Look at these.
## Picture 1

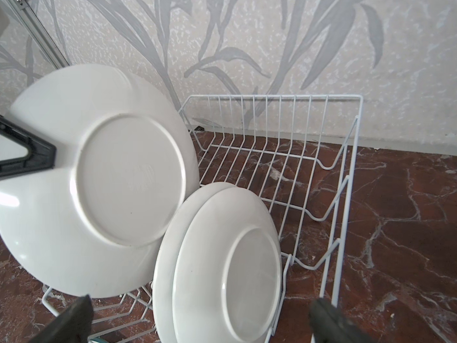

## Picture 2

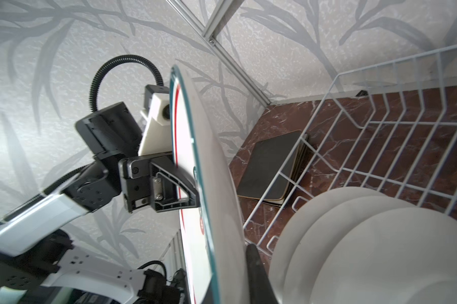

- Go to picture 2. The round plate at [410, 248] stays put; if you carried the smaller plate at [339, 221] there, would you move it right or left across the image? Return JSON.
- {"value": "right"}
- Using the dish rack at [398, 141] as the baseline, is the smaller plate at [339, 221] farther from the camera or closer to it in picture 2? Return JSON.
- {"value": "closer"}
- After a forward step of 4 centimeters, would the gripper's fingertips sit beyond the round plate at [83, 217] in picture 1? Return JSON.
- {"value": false}
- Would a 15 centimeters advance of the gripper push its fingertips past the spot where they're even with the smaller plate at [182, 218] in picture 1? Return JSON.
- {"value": true}
